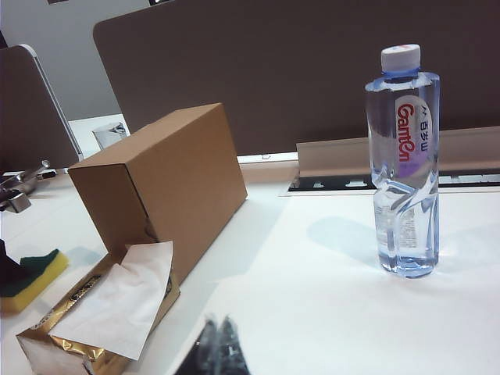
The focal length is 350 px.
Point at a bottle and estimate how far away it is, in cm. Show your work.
Pixel: (405, 164)
Edges: (402, 45), (402, 276)
Span in the image = 276 - 45 = 231 px
Actual span ≈ 23.4 cm
Depth = focal length · actual span / span in the image = 350 · 23.4 / 231 = 35.5 cm
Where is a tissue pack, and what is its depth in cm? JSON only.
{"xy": [94, 313], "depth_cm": 35.2}
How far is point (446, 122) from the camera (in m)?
0.60
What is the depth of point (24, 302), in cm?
49.5
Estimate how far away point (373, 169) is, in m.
0.36
